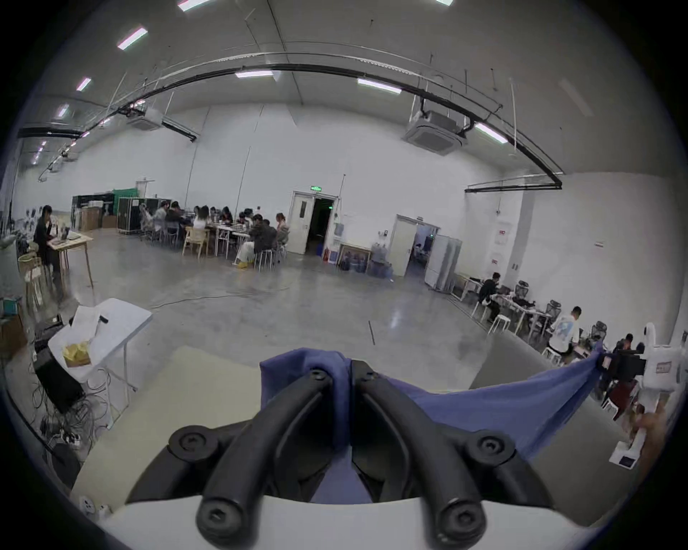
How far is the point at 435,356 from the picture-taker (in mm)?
2438

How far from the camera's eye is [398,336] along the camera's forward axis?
2.796m

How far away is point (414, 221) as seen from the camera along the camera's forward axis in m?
6.613

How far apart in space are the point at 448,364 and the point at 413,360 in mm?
522

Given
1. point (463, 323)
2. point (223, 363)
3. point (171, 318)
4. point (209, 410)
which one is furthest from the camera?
point (463, 323)

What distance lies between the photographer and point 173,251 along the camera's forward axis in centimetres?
389.9

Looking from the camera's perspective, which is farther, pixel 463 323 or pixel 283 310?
pixel 463 323

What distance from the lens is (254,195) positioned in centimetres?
613.1

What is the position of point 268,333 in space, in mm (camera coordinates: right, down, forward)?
(-864, 656, 2173)

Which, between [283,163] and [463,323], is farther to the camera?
[283,163]

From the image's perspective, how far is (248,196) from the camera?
6.113 m

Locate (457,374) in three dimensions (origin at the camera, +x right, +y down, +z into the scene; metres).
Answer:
(1.396, 1.217, 2.077)

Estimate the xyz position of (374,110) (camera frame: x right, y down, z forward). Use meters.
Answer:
(0.981, -5.314, 5.066)

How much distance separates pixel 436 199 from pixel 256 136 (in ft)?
21.989

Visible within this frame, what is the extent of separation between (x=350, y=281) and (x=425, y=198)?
4.122 meters

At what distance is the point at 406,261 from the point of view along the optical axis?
6.979 meters

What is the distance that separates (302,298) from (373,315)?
1.244m

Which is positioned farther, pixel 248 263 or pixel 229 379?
pixel 248 263

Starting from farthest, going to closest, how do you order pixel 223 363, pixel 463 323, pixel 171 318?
pixel 463 323
pixel 171 318
pixel 223 363

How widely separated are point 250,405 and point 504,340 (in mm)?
1458

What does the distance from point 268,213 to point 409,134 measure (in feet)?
16.543

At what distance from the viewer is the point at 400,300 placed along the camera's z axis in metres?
4.484

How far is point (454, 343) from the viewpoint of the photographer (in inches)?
112.84
